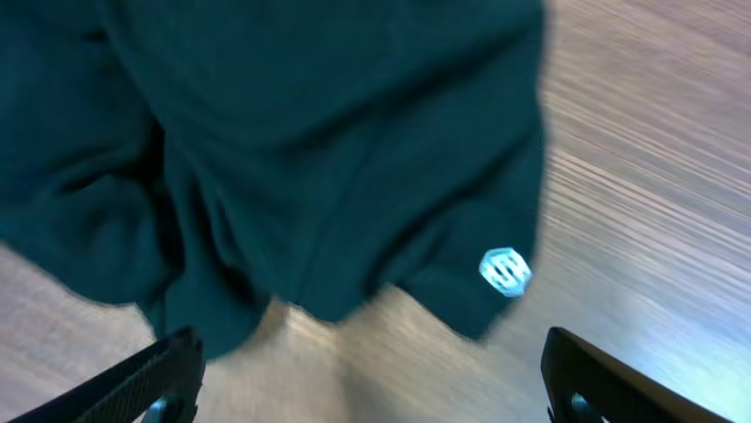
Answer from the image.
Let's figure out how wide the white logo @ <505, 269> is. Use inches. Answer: Somewhere near 0.9 in.
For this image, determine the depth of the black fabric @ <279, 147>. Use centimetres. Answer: Roughly 13.3 cm.
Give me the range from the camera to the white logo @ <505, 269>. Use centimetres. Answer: Depth: 15.4 cm.
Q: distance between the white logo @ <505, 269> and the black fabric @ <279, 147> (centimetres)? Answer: approx 9.9 cm
